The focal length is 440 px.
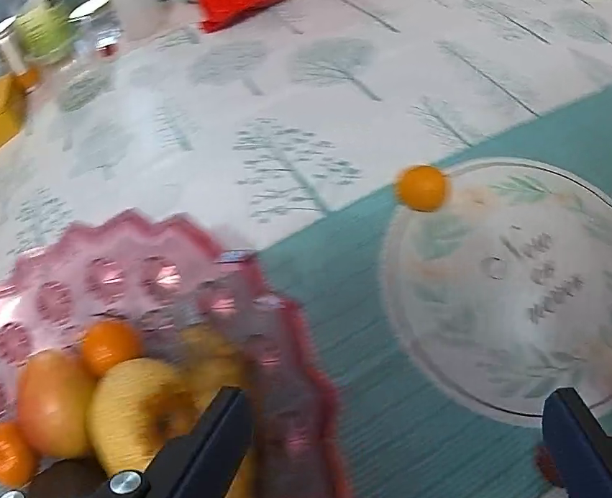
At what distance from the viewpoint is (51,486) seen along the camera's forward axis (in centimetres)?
19.0

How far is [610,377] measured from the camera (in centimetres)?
21.7

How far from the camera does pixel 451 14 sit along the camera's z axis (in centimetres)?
44.9

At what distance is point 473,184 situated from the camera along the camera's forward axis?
31.0 centimetres

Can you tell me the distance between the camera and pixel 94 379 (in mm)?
222

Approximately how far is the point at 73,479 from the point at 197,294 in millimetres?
128

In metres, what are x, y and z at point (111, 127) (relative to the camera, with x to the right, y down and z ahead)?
(-0.207, -0.126, 0.421)

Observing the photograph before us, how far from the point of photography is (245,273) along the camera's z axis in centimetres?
21.8

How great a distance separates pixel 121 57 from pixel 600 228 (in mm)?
567

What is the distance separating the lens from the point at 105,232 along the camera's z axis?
0.827ft

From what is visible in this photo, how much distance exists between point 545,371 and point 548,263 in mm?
78

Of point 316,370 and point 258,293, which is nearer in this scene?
point 316,370

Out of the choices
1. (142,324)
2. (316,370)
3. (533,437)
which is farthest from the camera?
(142,324)

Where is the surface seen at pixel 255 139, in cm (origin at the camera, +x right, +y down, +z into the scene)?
(-4.5, -9.3, 36.9)

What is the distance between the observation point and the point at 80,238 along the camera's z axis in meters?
0.25

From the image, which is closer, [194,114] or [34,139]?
[194,114]

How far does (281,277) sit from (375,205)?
8.4 cm

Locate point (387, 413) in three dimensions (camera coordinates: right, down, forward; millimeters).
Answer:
(44, 93, 235)

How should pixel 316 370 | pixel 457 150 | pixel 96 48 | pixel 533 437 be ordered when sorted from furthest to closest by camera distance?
1. pixel 96 48
2. pixel 457 150
3. pixel 533 437
4. pixel 316 370

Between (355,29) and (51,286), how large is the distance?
390 mm

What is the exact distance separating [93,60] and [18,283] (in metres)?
0.33

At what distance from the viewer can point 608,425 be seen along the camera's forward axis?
0.661 ft

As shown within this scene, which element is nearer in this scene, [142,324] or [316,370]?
[316,370]
